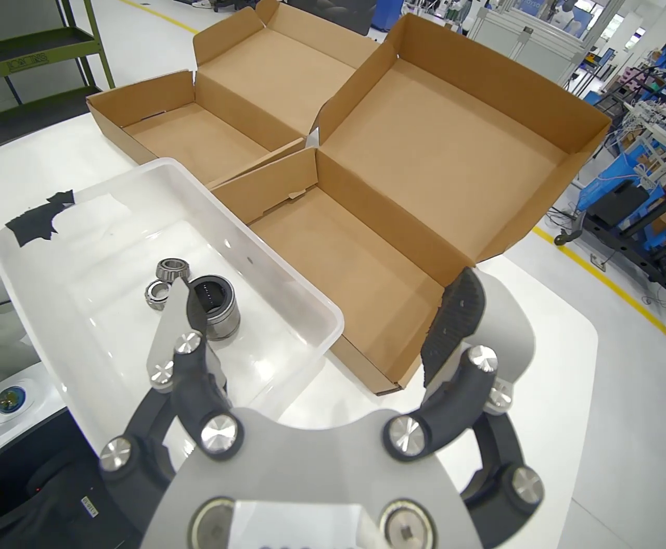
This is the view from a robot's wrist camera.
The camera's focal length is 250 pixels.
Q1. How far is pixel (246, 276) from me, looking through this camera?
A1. It's roughly 0.326 m from the lens.

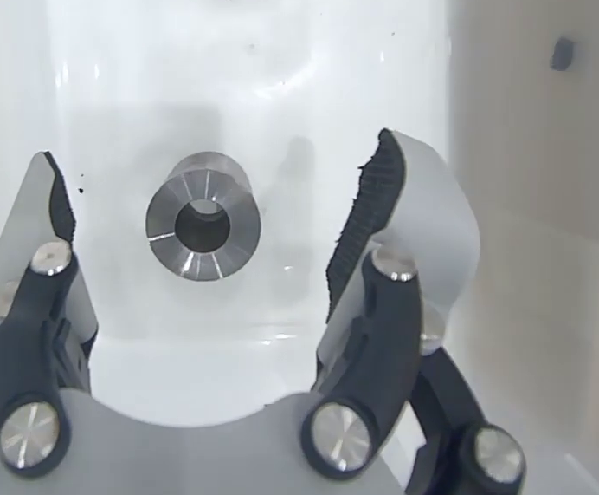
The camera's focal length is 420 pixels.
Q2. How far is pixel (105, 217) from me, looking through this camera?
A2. It's roughly 0.172 m from the lens.

